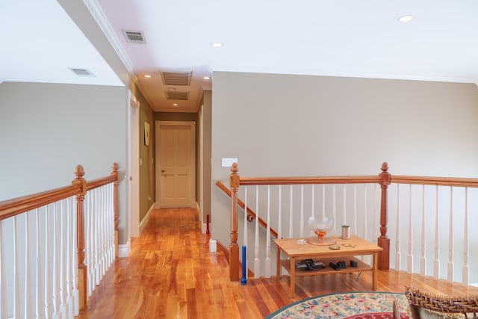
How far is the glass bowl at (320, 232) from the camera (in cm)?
253.1
